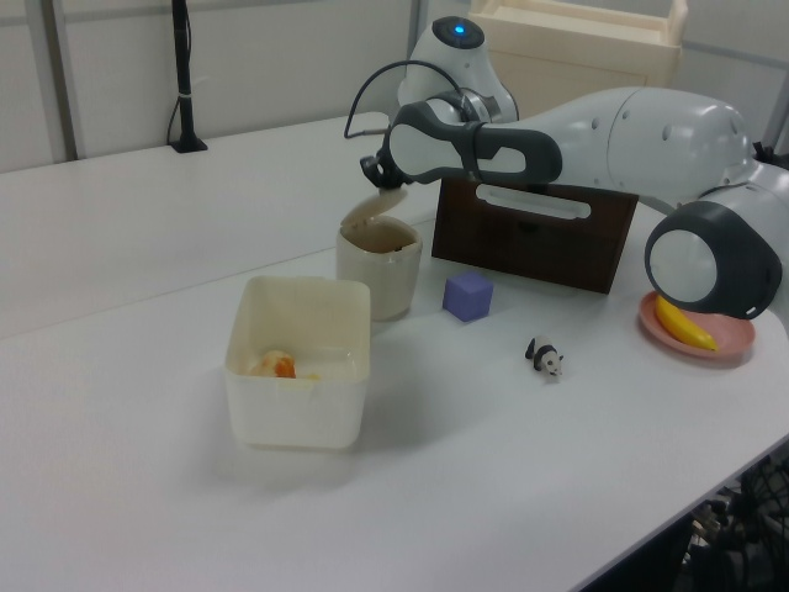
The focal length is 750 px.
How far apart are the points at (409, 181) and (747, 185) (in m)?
0.599
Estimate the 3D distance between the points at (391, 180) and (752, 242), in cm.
63.9
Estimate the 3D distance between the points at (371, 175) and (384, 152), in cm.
4.7
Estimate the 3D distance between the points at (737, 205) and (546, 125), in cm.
21.7
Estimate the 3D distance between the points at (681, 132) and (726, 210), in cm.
9.1
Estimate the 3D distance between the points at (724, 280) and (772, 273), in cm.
3.8
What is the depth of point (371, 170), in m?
1.154
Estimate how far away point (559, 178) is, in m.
0.813
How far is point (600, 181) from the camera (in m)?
0.796
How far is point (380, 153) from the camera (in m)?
1.151
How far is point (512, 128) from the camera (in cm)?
82.2
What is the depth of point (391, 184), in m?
1.206
